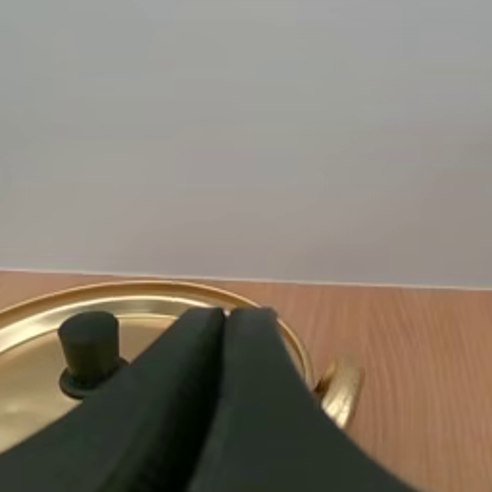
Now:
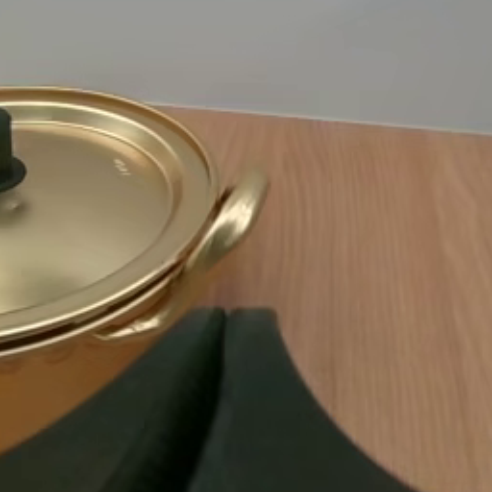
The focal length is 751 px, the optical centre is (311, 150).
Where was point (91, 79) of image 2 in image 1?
[180, 260]
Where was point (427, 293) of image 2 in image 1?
out of view
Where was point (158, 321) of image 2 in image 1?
out of view
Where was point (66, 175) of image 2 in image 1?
hidden
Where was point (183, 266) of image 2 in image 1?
hidden
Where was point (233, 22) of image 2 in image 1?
[312, 198]
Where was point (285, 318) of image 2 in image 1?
out of view
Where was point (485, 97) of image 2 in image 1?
out of view
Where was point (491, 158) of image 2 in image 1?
out of view
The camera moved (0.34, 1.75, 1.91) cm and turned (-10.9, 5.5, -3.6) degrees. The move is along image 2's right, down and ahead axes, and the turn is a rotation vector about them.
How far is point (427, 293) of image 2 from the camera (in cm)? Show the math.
In image 1: out of view, so can't triangulate
Estimated depth ≈ 35.5 cm
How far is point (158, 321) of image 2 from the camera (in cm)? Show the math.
In image 1: out of view, so can't triangulate
Estimated depth ≈ 24.9 cm
